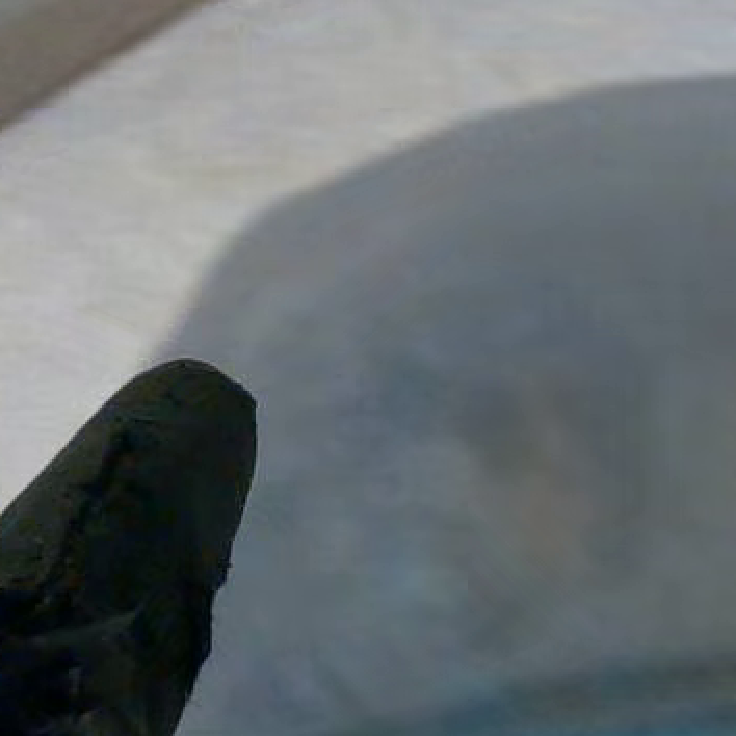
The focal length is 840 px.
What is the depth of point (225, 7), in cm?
98.0
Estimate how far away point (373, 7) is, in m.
0.88
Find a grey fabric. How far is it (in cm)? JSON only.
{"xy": [539, 350], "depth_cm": 18.8}
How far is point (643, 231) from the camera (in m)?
0.20
